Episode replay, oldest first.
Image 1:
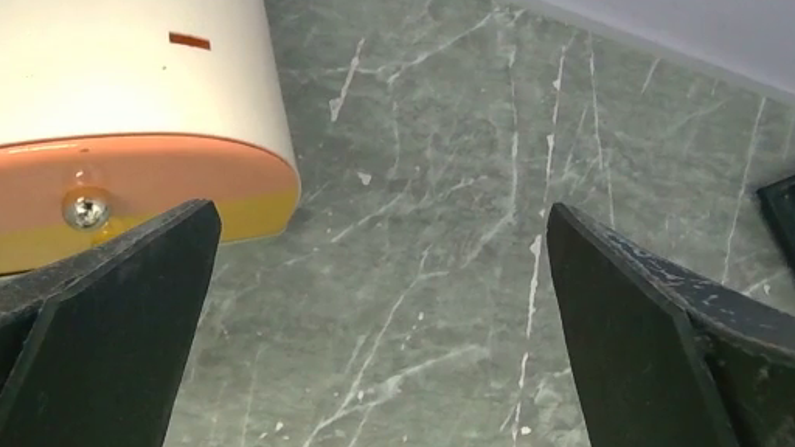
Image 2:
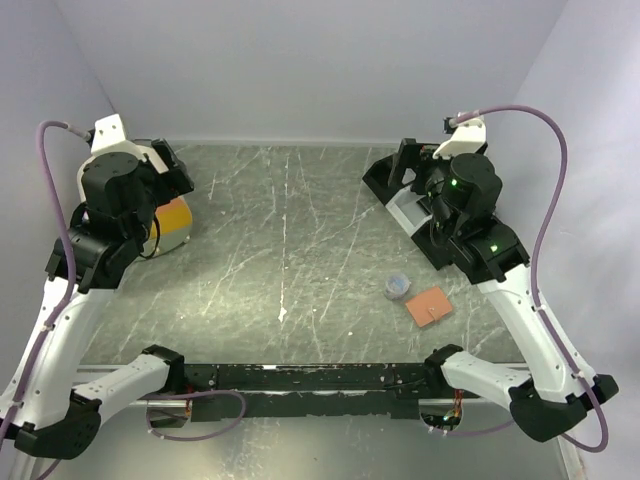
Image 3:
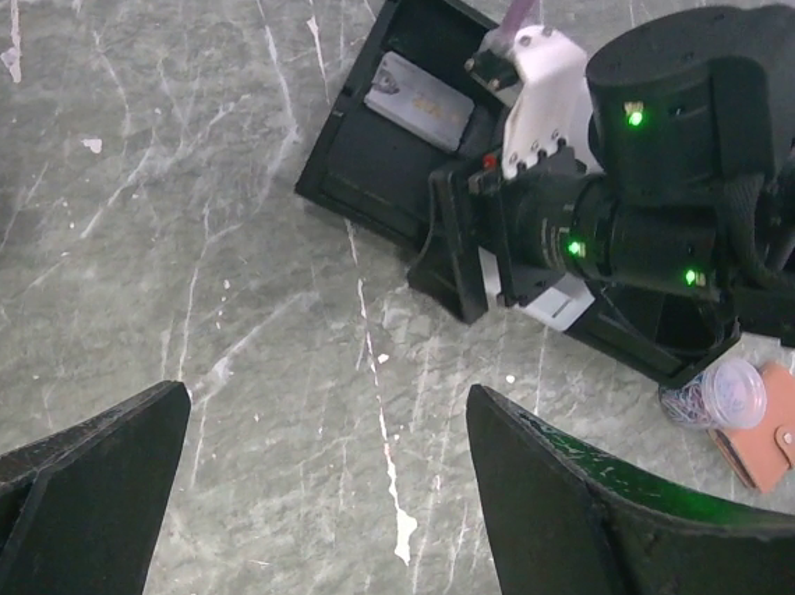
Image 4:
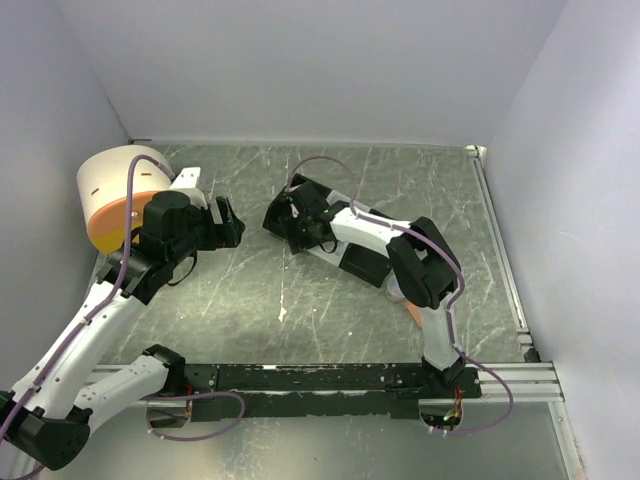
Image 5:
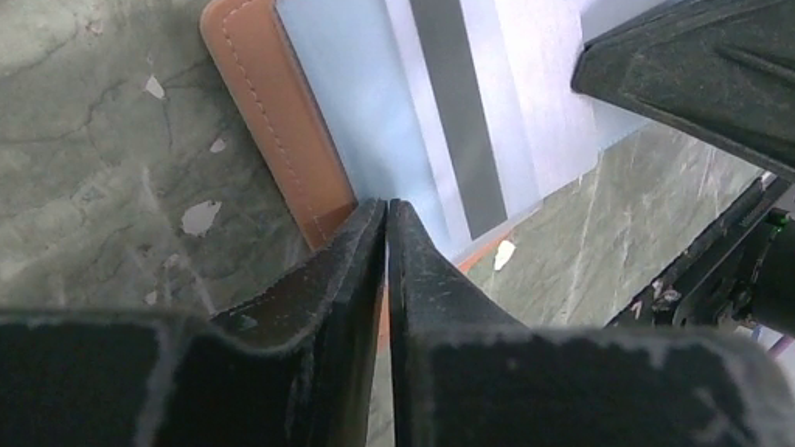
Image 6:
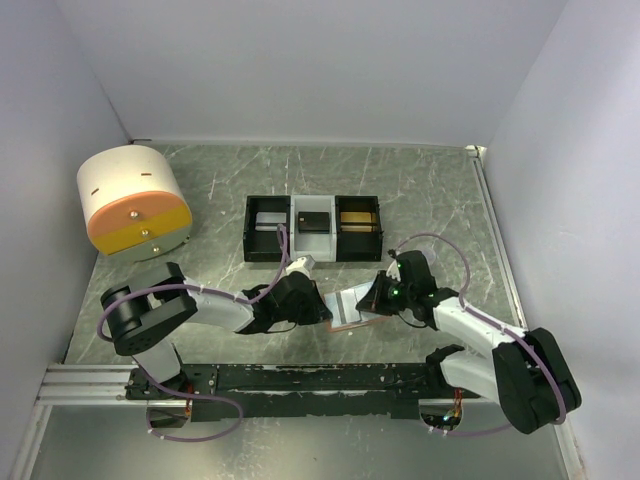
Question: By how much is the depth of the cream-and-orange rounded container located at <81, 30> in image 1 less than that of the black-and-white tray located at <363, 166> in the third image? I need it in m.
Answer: 0.130 m.

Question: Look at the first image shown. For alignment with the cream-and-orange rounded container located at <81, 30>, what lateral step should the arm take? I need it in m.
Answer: 0.160 m left.

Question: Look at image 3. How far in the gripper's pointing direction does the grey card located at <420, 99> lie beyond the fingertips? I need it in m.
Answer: Roughly 0.348 m.

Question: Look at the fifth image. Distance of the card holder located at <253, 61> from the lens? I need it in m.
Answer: Roughly 0.121 m.

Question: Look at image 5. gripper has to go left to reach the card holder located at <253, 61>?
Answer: Yes.

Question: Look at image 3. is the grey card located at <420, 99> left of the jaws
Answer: No.

